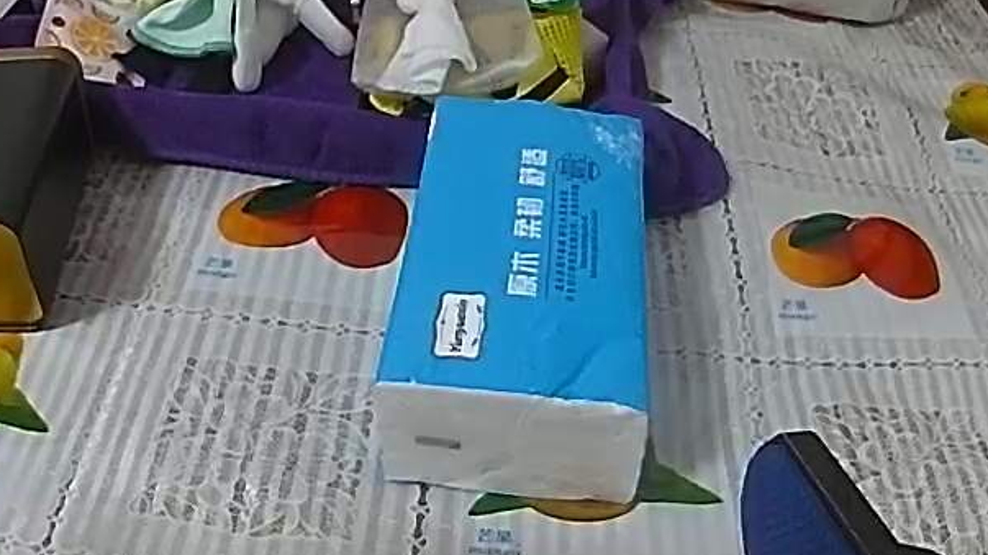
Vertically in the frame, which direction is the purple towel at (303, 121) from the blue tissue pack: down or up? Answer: up
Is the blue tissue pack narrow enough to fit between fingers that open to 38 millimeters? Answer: no
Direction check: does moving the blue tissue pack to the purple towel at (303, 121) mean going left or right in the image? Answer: left
